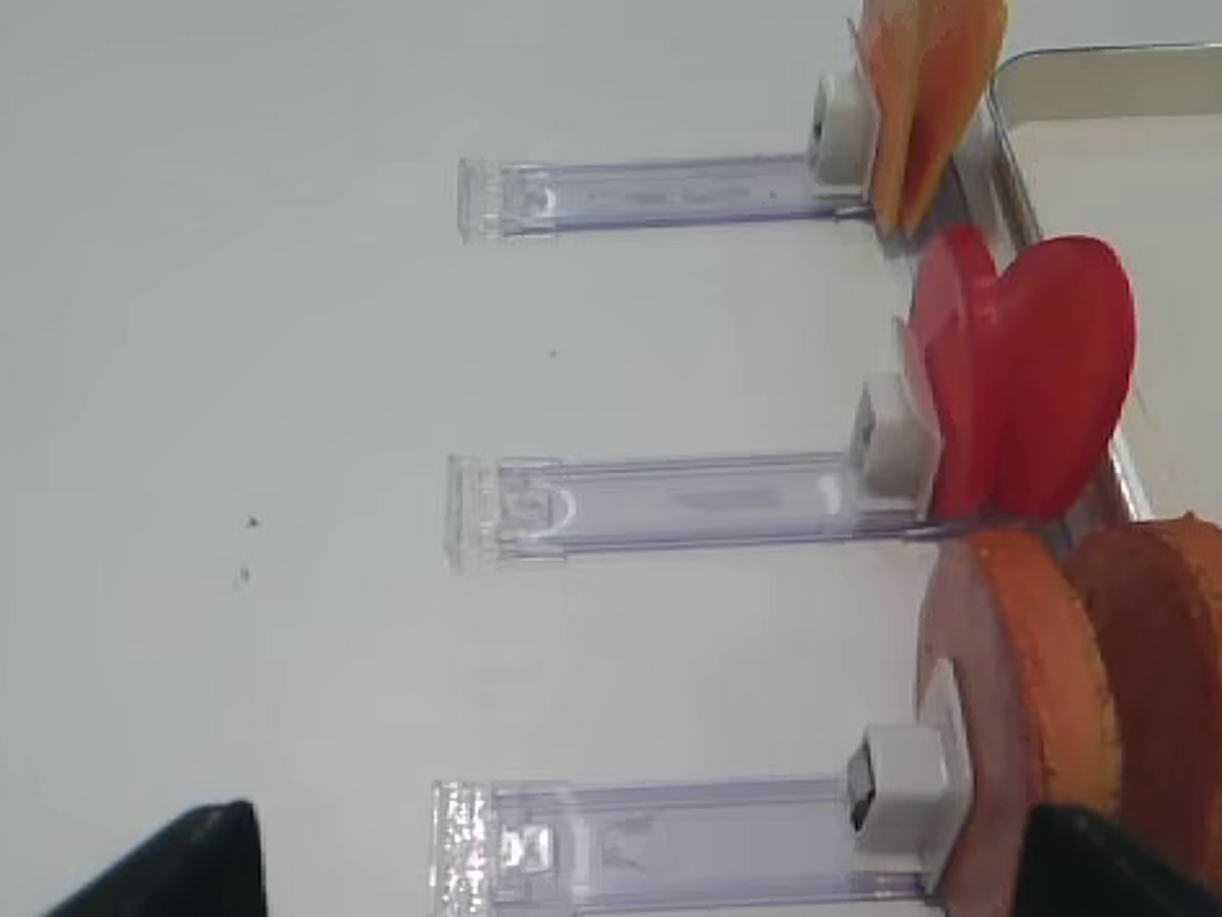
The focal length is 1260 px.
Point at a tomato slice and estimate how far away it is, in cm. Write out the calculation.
Position in the image: (954, 319)
Endpoints: (946, 231), (958, 518)
Size in pixels = √((958 - 946)² + (518 - 231)²) = 287 px
Physical size ≈ 7.9 cm
Distance = focal length × physical size / size in pixels = 1260 × 7.9 / 287 = 34.7 cm
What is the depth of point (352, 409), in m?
0.422
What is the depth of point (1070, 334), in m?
0.331
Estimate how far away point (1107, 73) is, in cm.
48.9
